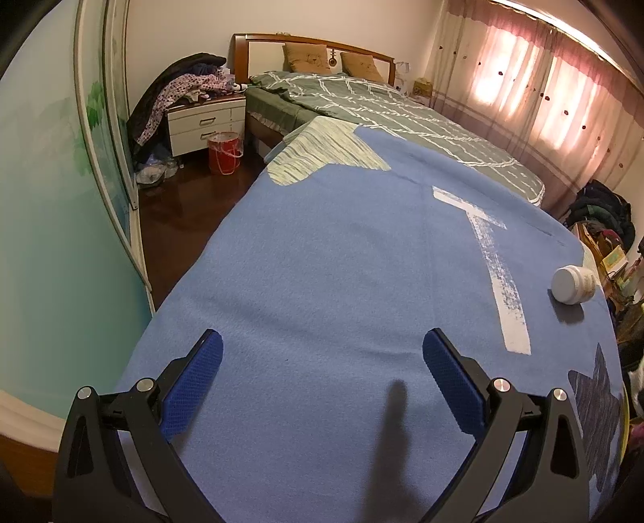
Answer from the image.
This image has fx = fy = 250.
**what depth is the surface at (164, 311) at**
126 mm

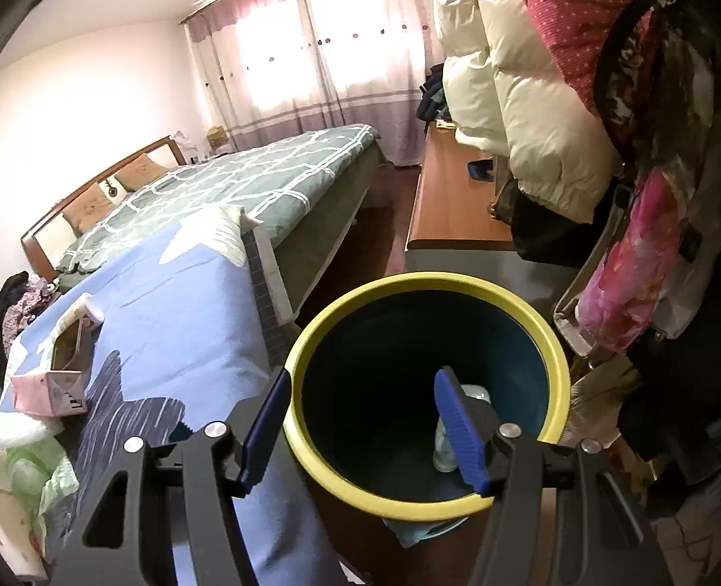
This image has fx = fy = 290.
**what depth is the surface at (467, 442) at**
75 mm

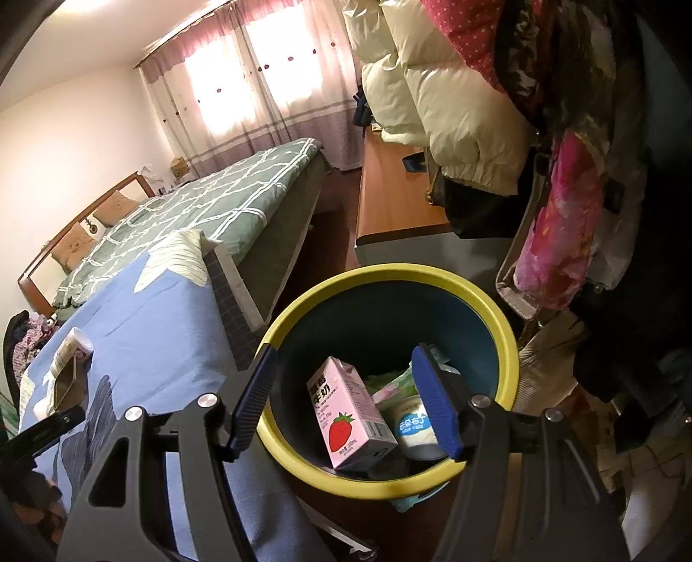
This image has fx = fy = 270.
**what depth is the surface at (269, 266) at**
1056 mm

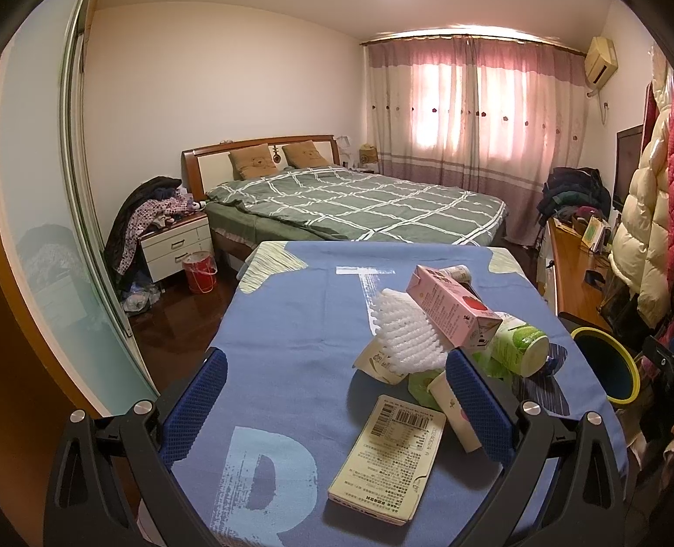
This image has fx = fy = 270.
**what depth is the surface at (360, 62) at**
3071 mm

